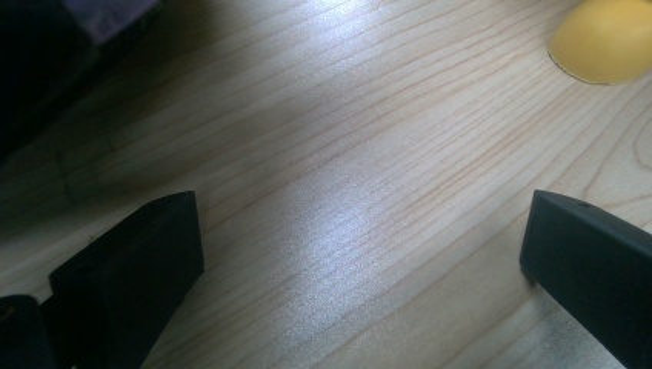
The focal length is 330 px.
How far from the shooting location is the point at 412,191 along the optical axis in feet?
0.358

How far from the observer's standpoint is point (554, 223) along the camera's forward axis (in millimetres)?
76

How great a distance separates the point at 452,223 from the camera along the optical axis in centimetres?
10.4

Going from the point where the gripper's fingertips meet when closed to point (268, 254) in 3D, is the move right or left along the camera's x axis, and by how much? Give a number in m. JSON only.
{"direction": "left", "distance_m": 0.027}

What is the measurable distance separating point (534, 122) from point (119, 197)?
0.146 m

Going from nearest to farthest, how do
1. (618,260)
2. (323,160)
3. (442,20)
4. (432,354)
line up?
(618,260) < (432,354) < (323,160) < (442,20)

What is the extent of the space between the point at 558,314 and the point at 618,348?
0.032 meters

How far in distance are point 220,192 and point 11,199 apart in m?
0.067

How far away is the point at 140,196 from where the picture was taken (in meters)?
0.108

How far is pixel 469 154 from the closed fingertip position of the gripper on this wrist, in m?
0.044

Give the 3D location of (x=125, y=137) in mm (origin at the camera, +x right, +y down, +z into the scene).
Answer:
(-71, -17, 117)

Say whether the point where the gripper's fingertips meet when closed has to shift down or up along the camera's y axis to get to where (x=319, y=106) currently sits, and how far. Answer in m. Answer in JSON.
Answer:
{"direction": "up", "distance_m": 0.036}

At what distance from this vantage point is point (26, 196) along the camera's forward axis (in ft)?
0.352

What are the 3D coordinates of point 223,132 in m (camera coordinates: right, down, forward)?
(-0.037, -0.018, 0.118)

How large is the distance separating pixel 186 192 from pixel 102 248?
2.5 centimetres

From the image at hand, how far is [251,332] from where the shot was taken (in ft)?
0.298

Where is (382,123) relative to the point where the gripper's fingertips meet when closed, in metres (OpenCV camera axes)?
(0.010, -0.029, 0.007)

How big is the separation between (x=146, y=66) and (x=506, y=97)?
14.1 centimetres

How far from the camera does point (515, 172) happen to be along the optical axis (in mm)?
112

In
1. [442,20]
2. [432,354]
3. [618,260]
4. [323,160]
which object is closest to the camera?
[618,260]

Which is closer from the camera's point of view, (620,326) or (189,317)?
(620,326)

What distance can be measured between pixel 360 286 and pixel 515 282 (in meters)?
0.045

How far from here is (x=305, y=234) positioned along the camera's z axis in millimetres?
103

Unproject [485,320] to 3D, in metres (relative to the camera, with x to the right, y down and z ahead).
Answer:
(0.044, 0.038, 0.092)

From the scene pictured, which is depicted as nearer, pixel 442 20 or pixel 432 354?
pixel 432 354

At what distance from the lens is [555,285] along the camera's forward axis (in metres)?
0.076

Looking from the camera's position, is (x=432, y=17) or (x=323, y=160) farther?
(x=432, y=17)
